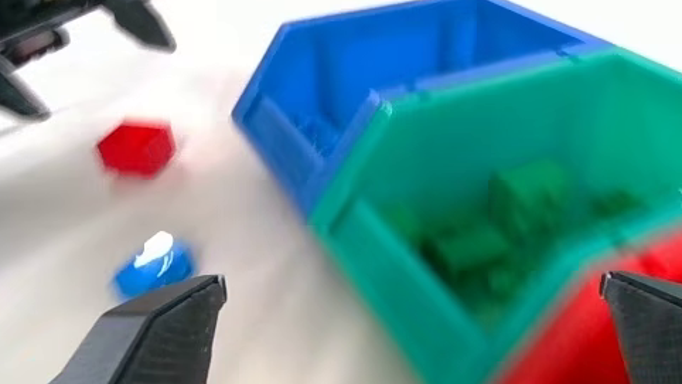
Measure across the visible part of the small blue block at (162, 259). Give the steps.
True size ≈ 3.5 cm
Edges: (114, 277), (190, 249)
Size in pixels = √((190 - 114)² + (277 - 249)²) = 81 px
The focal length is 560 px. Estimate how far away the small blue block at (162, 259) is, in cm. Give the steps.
Depth = focal length × true size / size in pixels = 560 × 3.5 / 81 = 24.2 cm
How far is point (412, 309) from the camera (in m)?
0.207
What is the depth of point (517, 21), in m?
0.327
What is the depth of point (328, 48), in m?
0.324
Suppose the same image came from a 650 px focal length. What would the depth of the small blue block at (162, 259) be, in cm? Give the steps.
Depth = focal length × true size / size in pixels = 650 × 3.5 / 81 = 28.1 cm
